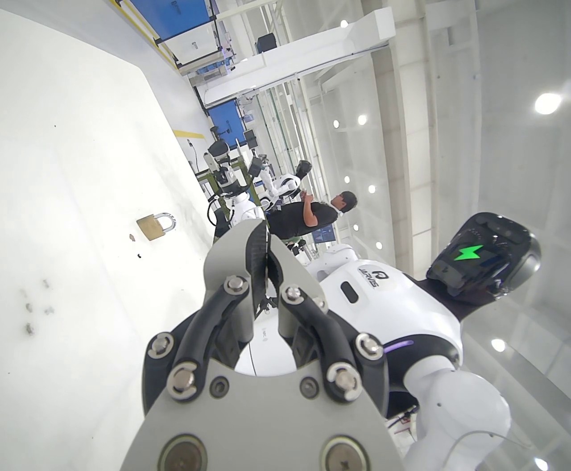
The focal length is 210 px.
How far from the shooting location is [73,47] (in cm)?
34.4

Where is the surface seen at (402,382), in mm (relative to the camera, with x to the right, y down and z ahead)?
(255, 278, 392)

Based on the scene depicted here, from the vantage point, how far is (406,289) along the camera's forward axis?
0.45m

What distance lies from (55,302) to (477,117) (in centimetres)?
393.5

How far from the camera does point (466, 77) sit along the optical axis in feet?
7.87

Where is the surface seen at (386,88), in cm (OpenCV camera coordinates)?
(197.4, -253.4, 346.4)

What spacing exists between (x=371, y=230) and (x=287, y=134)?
3.33 metres

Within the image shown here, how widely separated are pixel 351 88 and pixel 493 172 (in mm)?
3081

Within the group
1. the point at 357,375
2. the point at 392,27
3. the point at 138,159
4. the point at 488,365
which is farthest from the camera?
the point at 488,365

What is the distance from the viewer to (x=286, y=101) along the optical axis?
533.9cm

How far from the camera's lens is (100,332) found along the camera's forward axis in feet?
0.77

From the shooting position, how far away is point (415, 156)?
3384mm

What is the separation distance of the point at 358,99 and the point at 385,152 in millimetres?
1237

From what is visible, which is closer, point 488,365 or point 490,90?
point 490,90

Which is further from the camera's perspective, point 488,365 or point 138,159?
point 488,365

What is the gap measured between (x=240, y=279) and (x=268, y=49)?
17.855 feet

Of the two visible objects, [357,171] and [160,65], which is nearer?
[160,65]

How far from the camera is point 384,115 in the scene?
146.60 inches

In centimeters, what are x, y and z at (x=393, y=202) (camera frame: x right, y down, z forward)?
(252.6, -72.5, 429.4)

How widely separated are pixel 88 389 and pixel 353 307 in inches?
17.24

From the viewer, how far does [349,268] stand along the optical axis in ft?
1.79

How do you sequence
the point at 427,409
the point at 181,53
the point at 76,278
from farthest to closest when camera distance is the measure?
the point at 181,53, the point at 427,409, the point at 76,278

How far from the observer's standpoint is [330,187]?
596.5 centimetres
